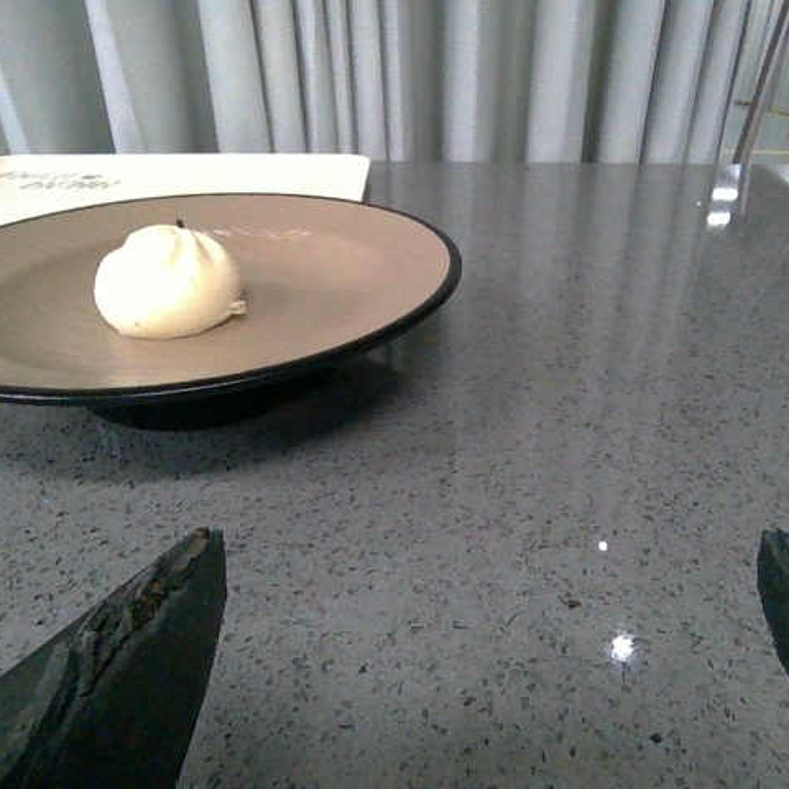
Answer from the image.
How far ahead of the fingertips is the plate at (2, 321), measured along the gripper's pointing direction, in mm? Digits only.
169
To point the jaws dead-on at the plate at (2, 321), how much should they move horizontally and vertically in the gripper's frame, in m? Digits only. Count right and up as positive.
[-0.180, -0.034]
